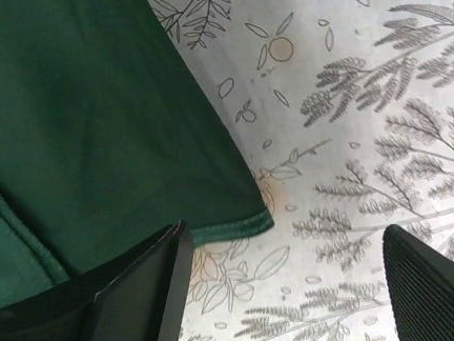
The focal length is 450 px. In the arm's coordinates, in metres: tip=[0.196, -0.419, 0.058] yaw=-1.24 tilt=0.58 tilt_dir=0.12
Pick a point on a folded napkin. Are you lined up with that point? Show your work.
Folded napkin: pixel (2, 84)
Where the gripper would land: (271, 186)
Error right in the picture ≈ -0.099 m
Error up in the picture ≈ 0.044 m
Picture right, in the arm's axes = (cos(yaw), sin(yaw)) = (cos(-1.24), sin(-1.24)) = (0.325, -0.946)
Picture up, in the arm's axes = (-sin(yaw), cos(yaw)) = (0.946, 0.325)
Move = error right * picture right + error up * picture up = -0.099 * (0.325, -0.946) + 0.044 * (0.946, 0.325) = (0.009, 0.108) m
Goal = tip + move = (0.196, -0.419) + (0.009, 0.108) = (0.205, -0.311) m
Distance to move = sqrt(0.009^2 + 0.108^2) = 0.108 m
Lined up (within 0.02 m)? 0.108 >= 0.02, so no
